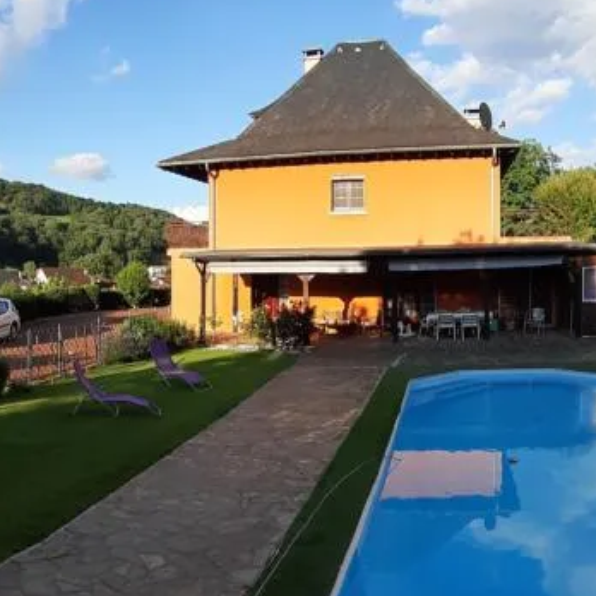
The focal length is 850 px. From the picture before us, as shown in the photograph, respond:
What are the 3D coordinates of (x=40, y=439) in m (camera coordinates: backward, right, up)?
(-11.36, -3.53, -1.93)

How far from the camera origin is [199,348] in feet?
78.0

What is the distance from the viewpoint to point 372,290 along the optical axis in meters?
27.0

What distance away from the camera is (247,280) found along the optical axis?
27104 mm

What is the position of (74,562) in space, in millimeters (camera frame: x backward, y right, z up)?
(-6647, -1800, -2135)

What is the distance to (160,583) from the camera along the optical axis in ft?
20.6

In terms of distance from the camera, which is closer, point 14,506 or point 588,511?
point 14,506

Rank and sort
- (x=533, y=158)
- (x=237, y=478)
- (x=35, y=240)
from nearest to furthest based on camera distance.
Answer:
(x=237, y=478) < (x=533, y=158) < (x=35, y=240)

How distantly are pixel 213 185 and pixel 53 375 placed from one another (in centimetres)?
1057

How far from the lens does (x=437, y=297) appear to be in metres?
26.8

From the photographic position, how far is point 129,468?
385 inches

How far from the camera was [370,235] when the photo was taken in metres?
26.4

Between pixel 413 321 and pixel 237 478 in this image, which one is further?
pixel 413 321

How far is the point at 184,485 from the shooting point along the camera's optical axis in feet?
30.0

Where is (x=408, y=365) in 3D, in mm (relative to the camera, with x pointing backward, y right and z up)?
(-18821, 2384, -1484)

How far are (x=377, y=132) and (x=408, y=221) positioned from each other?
292cm

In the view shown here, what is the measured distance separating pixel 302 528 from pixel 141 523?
58.9 inches

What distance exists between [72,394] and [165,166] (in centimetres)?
1294

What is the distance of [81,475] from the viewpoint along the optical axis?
941 centimetres

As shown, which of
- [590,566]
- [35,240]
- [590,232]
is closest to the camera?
[590,566]

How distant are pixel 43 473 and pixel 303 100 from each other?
844 inches

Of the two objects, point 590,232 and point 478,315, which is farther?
point 590,232

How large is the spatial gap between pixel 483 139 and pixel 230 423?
49.3ft
